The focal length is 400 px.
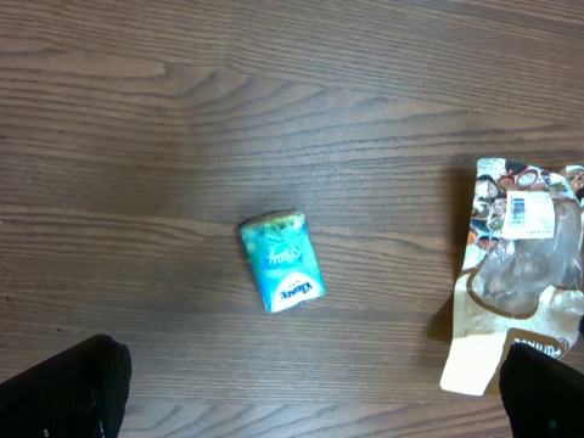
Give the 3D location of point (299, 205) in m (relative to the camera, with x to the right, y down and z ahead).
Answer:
(0.007, -0.012, 0.341)

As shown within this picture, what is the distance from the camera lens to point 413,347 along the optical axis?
1.207ft

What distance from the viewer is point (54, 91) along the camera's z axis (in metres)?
0.309

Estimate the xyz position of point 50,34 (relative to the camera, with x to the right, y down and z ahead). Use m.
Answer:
(-0.181, -0.139, 0.305)

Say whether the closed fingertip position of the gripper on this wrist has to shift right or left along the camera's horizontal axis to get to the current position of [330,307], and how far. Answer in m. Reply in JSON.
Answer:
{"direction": "right", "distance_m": 0.031}

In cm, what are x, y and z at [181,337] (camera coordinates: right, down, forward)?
(-9.3, 10.1, 34.0)

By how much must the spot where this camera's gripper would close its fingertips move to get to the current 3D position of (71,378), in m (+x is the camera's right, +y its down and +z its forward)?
(-0.048, -0.003, -0.015)

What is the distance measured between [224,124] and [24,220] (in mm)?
172

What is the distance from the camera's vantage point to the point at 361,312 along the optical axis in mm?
358

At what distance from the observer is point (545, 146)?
365 millimetres

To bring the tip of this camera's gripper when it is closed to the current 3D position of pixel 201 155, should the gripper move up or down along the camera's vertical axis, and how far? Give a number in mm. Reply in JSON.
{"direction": "up", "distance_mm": 86}

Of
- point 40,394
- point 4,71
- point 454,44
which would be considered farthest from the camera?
point 454,44

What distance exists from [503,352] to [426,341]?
6.8 cm

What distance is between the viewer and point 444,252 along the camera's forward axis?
362mm

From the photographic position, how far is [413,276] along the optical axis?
0.360m

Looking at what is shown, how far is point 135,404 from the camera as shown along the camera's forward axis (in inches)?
13.41

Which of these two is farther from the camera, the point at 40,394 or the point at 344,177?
the point at 344,177

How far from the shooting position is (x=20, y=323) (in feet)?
1.059

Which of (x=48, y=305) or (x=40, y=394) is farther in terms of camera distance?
(x=48, y=305)

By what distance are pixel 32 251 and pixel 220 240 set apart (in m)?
0.145

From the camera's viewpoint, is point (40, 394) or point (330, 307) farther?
point (330, 307)

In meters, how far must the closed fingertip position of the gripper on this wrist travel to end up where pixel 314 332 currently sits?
0.268

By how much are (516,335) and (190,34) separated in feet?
1.199

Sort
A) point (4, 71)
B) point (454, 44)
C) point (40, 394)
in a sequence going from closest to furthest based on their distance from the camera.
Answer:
1. point (40, 394)
2. point (4, 71)
3. point (454, 44)

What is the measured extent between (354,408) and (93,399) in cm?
32.7

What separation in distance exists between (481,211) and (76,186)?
327 millimetres

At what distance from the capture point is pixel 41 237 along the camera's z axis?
318mm
